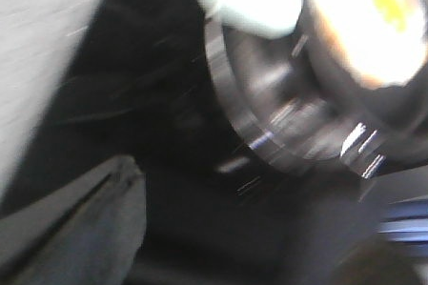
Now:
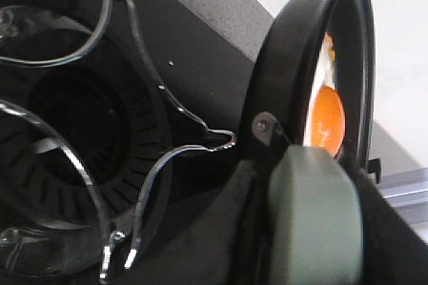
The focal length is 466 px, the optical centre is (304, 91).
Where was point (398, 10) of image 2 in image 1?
out of view
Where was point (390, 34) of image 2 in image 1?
out of view
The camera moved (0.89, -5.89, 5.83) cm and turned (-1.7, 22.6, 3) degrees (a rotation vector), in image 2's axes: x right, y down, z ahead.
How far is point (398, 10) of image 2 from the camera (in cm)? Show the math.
Same point in image 1: out of view, so can't triangulate
Depth by eye ≈ 61.9 cm
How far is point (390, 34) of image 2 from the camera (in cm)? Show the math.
Same point in image 1: out of view, so can't triangulate
Depth by eye ≈ 66.6 cm
